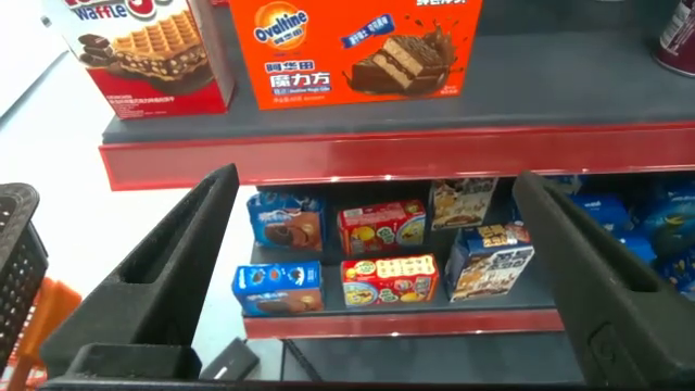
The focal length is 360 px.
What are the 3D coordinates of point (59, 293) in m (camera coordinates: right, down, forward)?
(-0.296, 0.097, 0.361)

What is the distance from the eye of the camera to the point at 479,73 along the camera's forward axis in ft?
1.096

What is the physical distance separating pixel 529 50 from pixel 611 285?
13.72 inches

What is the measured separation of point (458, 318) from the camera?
0.638 metres

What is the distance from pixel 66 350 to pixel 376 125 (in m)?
0.255

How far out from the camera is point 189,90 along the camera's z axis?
0.948 ft

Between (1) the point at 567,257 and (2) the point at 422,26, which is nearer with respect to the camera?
(1) the point at 567,257

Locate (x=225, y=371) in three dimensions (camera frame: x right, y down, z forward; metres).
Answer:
(-0.385, 0.539, 1.109)

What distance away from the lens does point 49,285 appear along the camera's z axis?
0.359 m

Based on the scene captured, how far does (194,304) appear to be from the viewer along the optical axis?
0.094m

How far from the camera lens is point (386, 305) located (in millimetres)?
640

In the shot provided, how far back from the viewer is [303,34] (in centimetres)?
25.5

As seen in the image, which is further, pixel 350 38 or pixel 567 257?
pixel 350 38

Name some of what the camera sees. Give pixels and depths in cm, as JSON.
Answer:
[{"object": "orange wafer box", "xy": [358, 49], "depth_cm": 26.7}]

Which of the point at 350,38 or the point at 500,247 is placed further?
the point at 500,247

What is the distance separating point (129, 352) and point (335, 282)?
0.615 meters

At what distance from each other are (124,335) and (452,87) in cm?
29.5

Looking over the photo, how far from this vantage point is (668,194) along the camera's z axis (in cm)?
62.2
